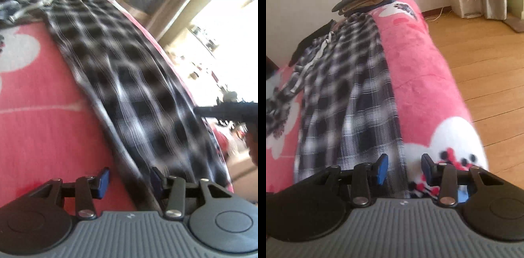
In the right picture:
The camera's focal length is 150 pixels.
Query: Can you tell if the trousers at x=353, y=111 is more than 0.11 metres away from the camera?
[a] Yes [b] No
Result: [a] Yes
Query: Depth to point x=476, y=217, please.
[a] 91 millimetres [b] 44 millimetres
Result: [b] 44 millimetres
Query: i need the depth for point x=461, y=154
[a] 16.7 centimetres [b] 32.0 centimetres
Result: [a] 16.7 centimetres
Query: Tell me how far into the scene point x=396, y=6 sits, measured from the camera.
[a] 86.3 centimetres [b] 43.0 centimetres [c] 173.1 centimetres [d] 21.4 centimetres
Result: [b] 43.0 centimetres
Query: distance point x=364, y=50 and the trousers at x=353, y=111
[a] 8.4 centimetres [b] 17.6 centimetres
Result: [b] 17.6 centimetres
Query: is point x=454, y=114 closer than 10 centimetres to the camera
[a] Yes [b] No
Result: [b] No
